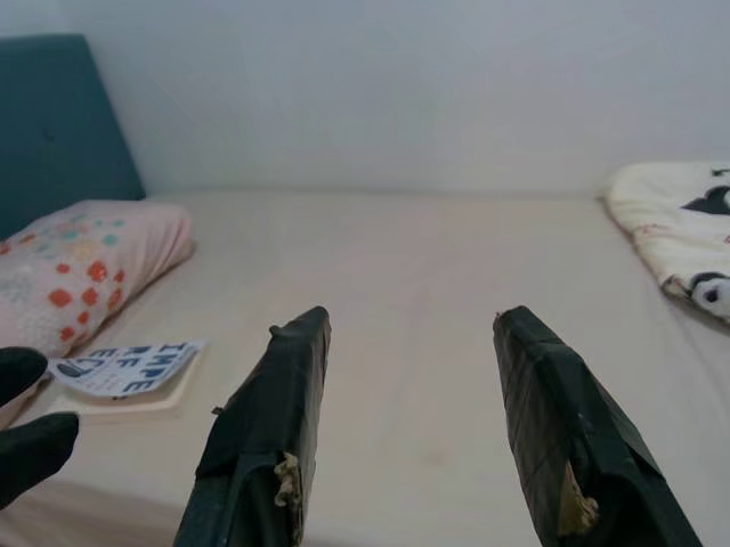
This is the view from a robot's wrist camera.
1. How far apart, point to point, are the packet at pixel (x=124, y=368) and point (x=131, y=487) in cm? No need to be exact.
21
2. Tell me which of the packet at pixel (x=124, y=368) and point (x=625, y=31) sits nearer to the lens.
packet at pixel (x=124, y=368)
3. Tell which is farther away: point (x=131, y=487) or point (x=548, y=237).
point (x=548, y=237)
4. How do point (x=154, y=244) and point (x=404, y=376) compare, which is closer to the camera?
point (x=404, y=376)
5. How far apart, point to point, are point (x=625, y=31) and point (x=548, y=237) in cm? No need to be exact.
41
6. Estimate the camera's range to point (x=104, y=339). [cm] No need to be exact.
77
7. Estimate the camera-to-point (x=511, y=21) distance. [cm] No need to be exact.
89
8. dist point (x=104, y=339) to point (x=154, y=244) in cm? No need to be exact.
20
